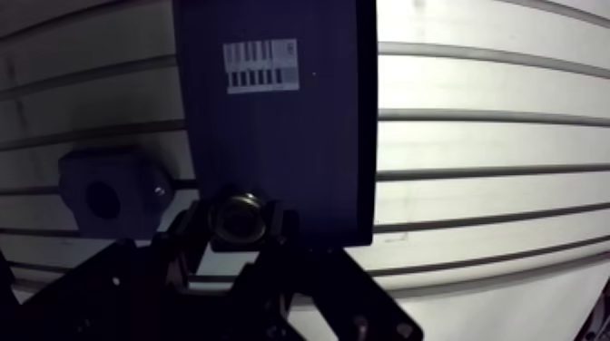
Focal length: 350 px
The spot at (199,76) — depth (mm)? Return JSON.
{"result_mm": 229}
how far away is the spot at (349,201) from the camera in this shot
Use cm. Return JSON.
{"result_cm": 27.2}
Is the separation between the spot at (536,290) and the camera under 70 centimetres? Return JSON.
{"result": true}
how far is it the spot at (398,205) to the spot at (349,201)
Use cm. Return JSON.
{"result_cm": 4.5}
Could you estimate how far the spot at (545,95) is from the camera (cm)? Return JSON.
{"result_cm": 24.0}
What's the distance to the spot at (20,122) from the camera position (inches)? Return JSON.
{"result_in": 9.5}
